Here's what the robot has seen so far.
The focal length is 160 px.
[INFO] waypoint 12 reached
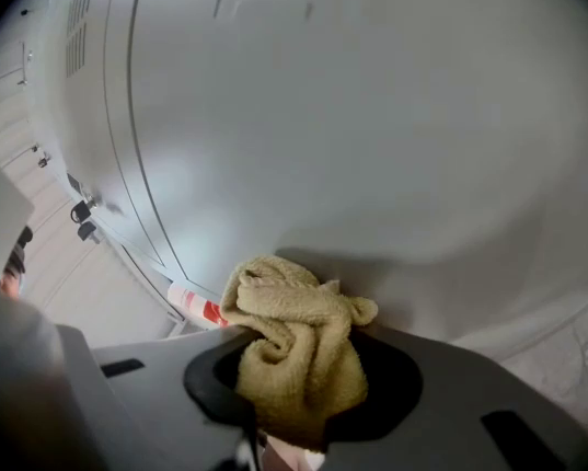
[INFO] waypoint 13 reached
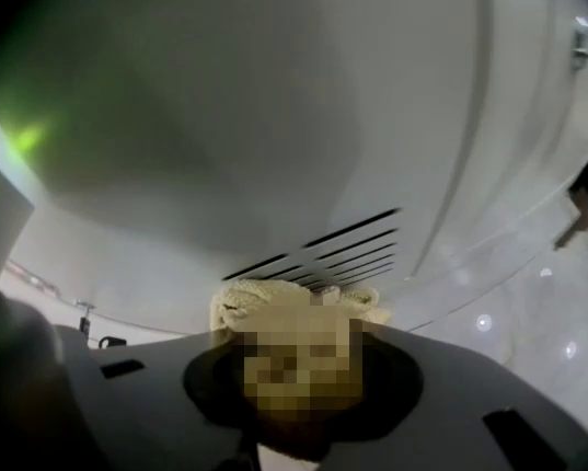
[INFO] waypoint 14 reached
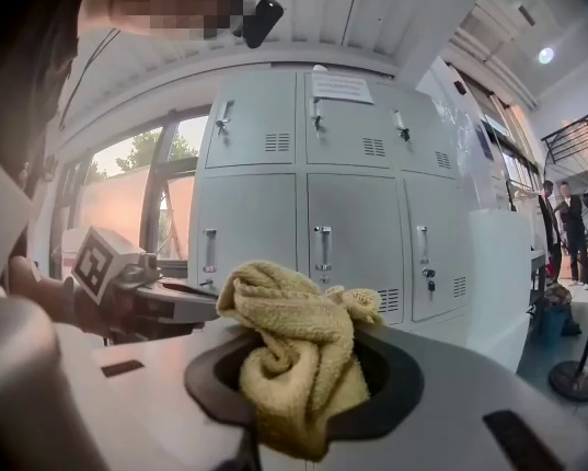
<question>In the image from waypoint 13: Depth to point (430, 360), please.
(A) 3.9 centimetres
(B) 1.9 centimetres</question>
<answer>A</answer>
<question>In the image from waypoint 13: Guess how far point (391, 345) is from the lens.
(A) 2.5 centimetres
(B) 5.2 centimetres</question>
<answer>B</answer>
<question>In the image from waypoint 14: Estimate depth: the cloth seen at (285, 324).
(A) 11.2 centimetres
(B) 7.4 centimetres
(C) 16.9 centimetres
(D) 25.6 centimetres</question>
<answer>B</answer>
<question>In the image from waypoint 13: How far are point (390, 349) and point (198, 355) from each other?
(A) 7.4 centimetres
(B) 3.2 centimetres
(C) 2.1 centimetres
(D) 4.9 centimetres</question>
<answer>A</answer>
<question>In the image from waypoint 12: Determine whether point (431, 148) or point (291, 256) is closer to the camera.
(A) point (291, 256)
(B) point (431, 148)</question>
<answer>B</answer>
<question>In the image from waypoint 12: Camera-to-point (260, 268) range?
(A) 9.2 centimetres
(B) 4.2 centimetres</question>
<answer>A</answer>
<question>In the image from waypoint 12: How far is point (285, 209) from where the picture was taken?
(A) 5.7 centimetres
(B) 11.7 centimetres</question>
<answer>A</answer>
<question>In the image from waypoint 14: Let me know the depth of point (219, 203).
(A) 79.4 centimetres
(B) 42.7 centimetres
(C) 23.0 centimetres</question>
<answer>B</answer>
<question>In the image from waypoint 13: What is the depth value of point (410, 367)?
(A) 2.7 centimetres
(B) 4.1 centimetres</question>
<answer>B</answer>
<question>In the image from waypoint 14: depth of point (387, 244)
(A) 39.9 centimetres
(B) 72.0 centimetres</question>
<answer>A</answer>
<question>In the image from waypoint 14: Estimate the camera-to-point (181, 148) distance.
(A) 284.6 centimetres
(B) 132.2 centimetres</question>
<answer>B</answer>
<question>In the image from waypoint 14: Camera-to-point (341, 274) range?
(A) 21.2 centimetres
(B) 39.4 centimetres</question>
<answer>B</answer>
